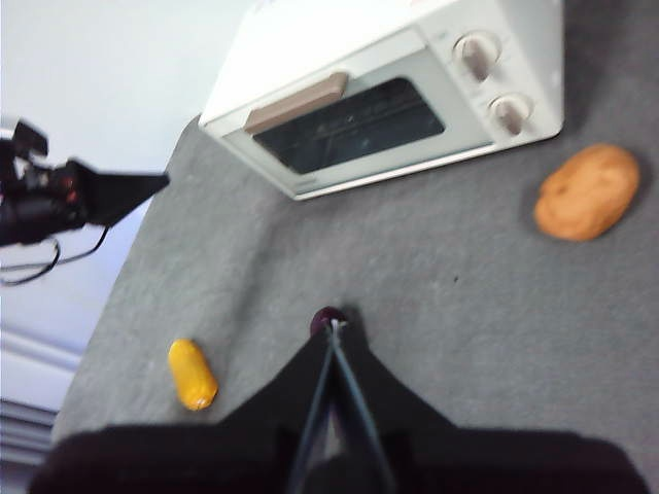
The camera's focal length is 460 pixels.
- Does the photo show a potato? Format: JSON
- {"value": true}
